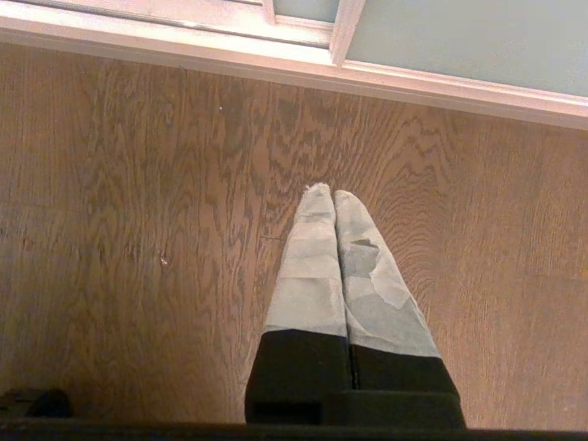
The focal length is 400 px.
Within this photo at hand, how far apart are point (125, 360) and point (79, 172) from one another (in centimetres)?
27.6

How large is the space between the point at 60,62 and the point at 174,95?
165mm

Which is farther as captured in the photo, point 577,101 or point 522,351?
point 522,351

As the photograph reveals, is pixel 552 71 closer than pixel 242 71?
Yes

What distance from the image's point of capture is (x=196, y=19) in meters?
0.485

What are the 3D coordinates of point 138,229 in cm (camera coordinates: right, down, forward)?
(-22.2, 1.4, 56.0)

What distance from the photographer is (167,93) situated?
55.3 cm

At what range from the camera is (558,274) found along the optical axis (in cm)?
58.0

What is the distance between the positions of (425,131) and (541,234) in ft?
0.753

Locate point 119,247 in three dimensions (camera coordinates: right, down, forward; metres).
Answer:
(-0.248, 0.038, 0.561)

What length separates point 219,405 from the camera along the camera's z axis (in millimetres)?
572

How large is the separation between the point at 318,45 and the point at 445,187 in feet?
0.866

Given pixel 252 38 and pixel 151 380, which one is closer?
pixel 252 38

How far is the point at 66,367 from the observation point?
0.565 meters

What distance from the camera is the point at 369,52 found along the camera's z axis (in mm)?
432

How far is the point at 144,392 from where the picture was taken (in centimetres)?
56.9

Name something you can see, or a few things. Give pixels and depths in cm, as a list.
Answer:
- sliding wardrobe door [512,43]: 37.6 cm

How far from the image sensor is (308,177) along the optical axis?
1.840 ft
